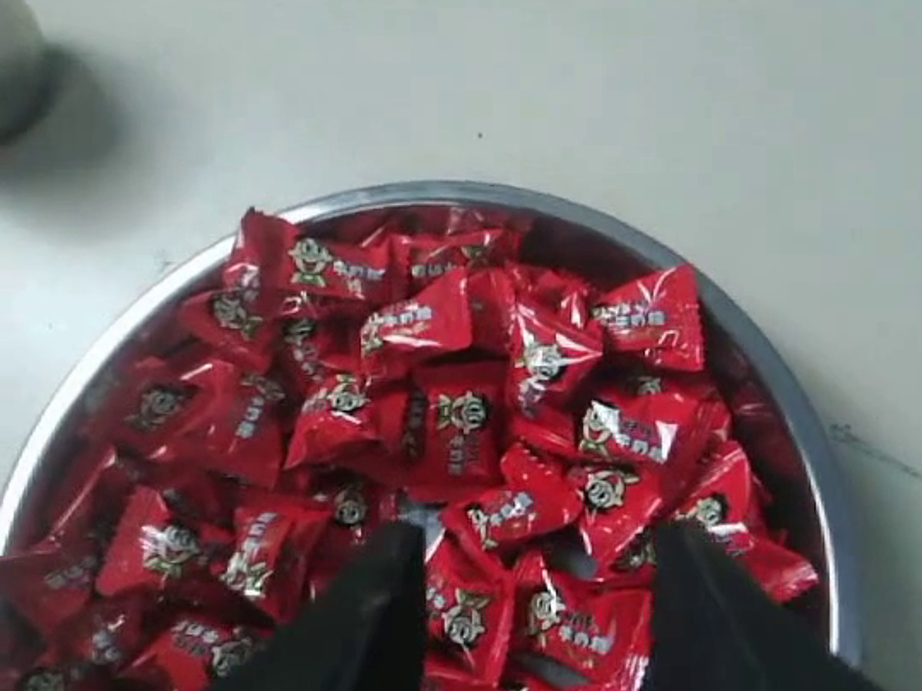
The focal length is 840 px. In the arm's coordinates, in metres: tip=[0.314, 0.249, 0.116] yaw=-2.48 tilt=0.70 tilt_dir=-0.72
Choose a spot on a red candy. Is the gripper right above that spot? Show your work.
Red candy: at (647, 315)
Where the gripper would land: (600, 613)
Error right in the picture: about 0.016 m
Error up in the picture: about 0.079 m
Picture right, in the arm's axes = (cos(yaw), sin(yaw)) = (cos(-2.48), sin(-2.48)) = (-0.789, -0.614)
Picture up, in the arm's axes = (-sin(yaw), cos(yaw)) = (0.614, -0.789)
Move = error right * picture right + error up * picture up = 0.016 * (-0.789, -0.614) + 0.079 * (0.614, -0.789) = (0.036, -0.072) m
Target = tip + move = (0.314, 0.249) + (0.036, -0.072) = (0.350, 0.177) m
Length of the move = sqrt(0.036^2 + (-0.072)^2) = 0.080 m
Lined up (within 0.02 m)? 0.080 >= 0.02, so no
